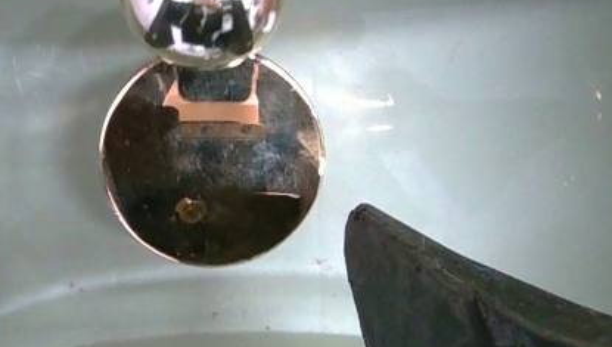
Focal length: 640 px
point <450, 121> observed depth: 0.206 metres
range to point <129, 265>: 0.202 metres
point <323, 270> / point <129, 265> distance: 0.063 metres
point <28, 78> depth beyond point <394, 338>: 0.067 metres
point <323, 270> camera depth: 0.216 metres
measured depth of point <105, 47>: 0.189 metres
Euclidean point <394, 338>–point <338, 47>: 0.110 metres
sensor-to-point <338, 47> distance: 0.202 metres
